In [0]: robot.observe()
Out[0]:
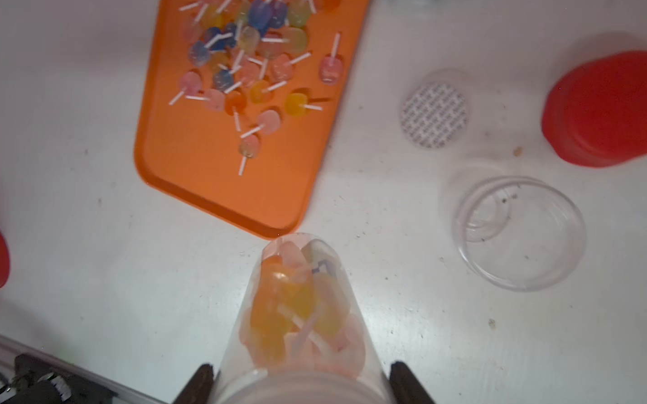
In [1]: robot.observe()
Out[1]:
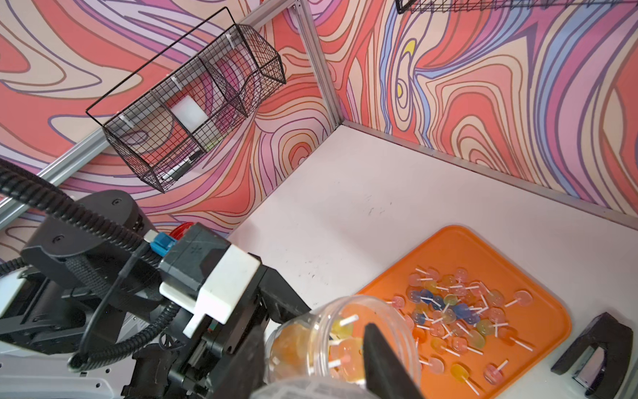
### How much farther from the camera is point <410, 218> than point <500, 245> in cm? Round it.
10

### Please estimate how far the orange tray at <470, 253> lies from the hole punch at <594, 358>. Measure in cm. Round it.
19

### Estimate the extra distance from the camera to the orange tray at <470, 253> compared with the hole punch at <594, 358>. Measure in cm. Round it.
14

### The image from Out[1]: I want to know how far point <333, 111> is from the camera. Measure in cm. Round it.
87

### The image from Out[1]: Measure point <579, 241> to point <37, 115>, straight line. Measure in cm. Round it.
99

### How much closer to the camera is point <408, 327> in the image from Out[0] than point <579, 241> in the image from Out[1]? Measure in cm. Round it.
12

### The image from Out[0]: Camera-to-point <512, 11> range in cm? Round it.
25

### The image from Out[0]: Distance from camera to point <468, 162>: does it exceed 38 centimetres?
No

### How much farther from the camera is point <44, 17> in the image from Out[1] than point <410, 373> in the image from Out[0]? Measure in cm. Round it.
32

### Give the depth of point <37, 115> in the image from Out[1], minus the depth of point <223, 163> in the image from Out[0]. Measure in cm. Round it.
13

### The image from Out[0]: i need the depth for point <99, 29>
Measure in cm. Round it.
36

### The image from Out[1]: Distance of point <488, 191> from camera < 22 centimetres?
No

